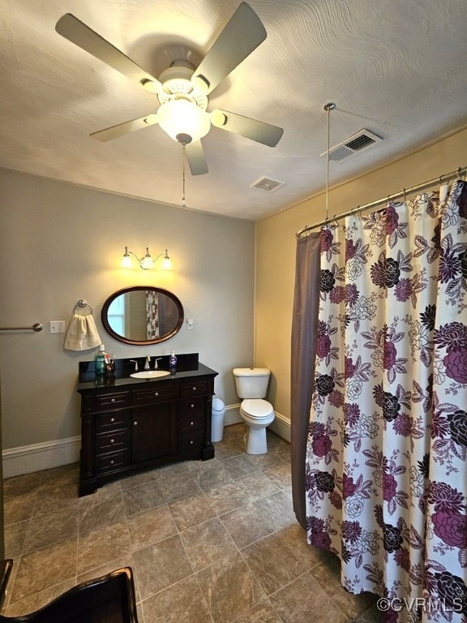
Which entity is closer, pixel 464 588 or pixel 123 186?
pixel 464 588

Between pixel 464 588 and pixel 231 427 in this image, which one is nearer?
pixel 464 588

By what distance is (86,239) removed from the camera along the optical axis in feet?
7.91

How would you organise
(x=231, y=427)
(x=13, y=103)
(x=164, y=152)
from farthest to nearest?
(x=231, y=427), (x=164, y=152), (x=13, y=103)

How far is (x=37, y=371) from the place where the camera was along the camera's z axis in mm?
2254

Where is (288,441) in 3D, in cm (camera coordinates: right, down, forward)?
(62, 148, 286)

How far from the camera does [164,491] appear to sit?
206 cm

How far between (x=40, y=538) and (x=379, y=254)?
2.68 meters

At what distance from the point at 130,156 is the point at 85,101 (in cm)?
49

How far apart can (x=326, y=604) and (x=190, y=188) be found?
2997 mm

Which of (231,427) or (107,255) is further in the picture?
(231,427)

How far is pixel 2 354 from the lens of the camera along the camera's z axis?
2145 millimetres

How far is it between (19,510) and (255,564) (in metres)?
1.74

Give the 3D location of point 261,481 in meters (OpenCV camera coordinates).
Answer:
(0.25, 1.49, 2.20)

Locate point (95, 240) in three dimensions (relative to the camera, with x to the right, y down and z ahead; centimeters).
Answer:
(-135, -69, 245)

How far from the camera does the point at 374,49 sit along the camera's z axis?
106cm

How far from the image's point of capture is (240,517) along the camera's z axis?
1816 millimetres

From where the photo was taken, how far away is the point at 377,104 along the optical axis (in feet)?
4.39

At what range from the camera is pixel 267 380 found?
3.01 meters

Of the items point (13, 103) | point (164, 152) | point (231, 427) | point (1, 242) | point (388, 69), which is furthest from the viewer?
point (231, 427)

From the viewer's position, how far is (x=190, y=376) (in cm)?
243

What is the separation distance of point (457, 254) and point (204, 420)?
7.62ft

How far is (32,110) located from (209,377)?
2289 millimetres
